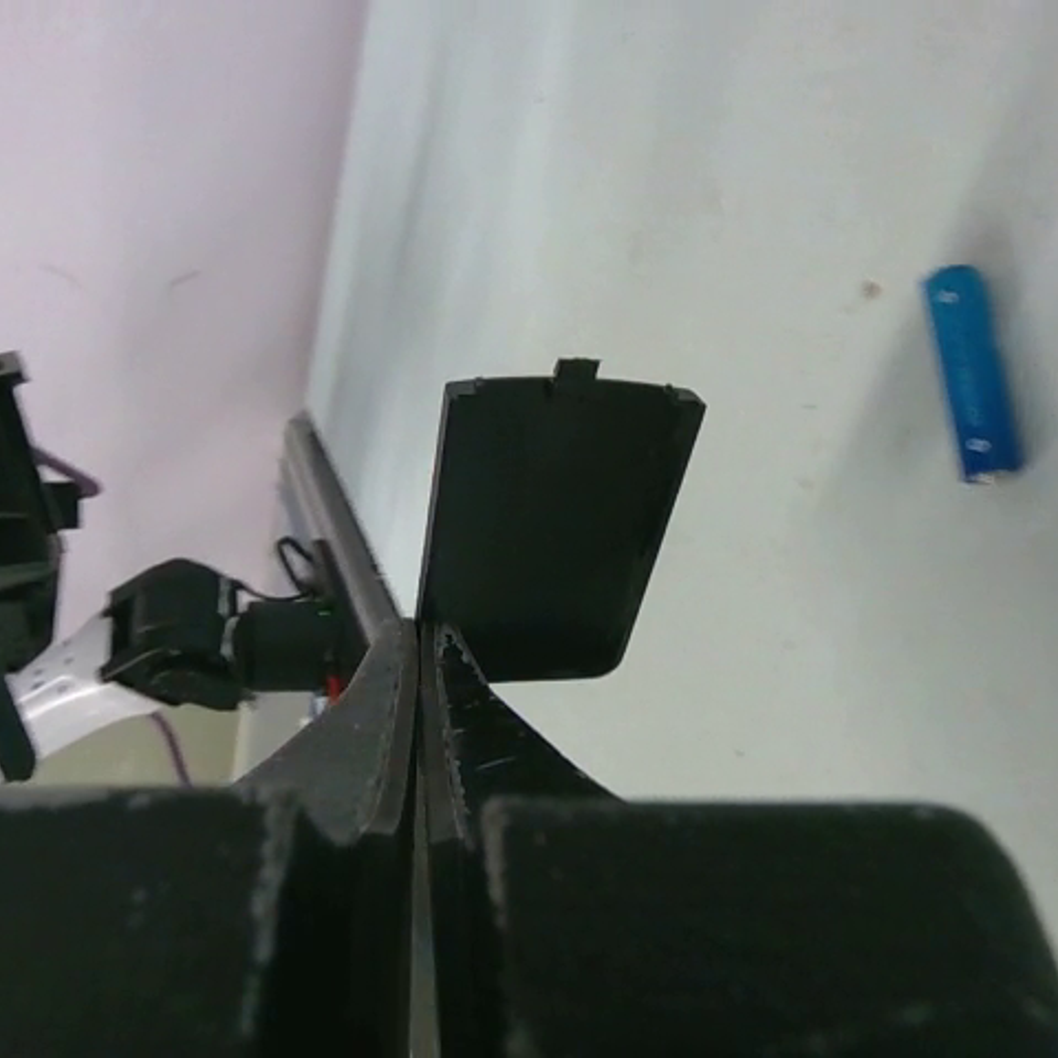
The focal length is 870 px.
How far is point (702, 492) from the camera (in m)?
0.25
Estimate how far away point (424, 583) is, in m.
0.14
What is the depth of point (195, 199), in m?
0.71
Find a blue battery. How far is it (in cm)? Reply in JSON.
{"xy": [955, 292], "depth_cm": 16.8}
